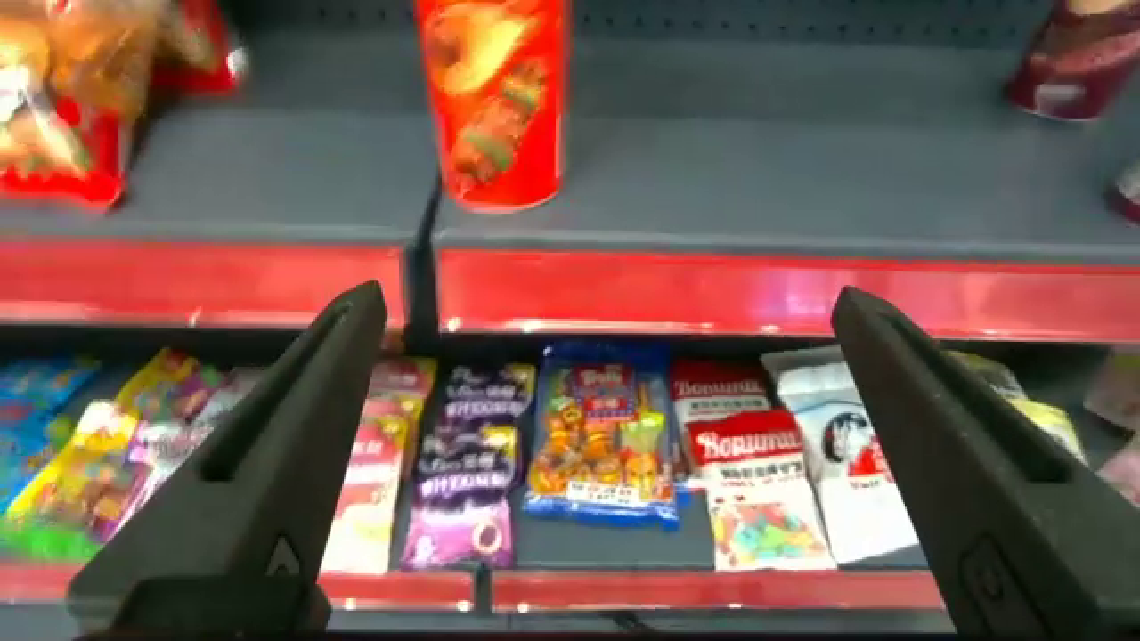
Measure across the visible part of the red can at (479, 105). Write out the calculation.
Actual size ~ 6.1 cm
Edges: (433, 105), (561, 105)
Size in the image = 561 - 433 = 128 px
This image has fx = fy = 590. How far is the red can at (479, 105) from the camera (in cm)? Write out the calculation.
Distance = focal length * actual size / size in the image = 590 * 6.1 / 128 = 28.1 cm
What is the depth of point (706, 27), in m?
0.491
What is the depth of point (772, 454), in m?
0.635
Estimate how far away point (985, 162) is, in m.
0.362
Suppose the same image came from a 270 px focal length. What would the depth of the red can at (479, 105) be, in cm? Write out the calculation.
Distance = focal length * actual size / size in the image = 270 * 6.1 / 128 = 12.9 cm
